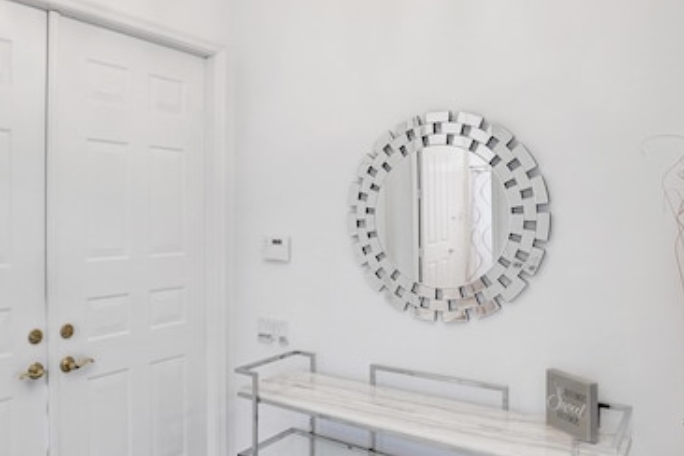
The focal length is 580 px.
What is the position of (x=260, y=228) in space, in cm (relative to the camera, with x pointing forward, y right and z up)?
(282, -41, 0)

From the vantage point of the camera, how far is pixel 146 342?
8.30 ft

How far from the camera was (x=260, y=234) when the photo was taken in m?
2.82

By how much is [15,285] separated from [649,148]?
2.24m

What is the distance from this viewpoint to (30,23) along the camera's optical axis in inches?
81.1

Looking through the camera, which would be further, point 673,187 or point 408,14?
point 408,14

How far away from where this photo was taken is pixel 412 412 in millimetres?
2165

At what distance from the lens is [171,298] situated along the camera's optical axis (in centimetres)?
265

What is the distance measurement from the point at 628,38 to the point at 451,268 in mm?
996

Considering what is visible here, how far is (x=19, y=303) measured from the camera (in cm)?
205

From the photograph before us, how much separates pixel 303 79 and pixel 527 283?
52.2 inches

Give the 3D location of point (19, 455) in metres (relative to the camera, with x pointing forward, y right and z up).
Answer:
(2.07, -1.21, -0.85)

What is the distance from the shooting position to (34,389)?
83.2 inches

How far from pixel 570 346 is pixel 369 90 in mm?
1272

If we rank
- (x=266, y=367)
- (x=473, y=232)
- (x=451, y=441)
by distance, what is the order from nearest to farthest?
1. (x=451, y=441)
2. (x=473, y=232)
3. (x=266, y=367)

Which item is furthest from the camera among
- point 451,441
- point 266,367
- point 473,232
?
point 266,367

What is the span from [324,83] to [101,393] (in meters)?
1.66

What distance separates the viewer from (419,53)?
239 centimetres

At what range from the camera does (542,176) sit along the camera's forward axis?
7.08 feet

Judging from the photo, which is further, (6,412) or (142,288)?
(142,288)

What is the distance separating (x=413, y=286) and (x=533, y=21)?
1.10m

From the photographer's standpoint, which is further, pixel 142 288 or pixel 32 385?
pixel 142 288

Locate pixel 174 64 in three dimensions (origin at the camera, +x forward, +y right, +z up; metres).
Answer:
(2.63, -0.79, 0.77)
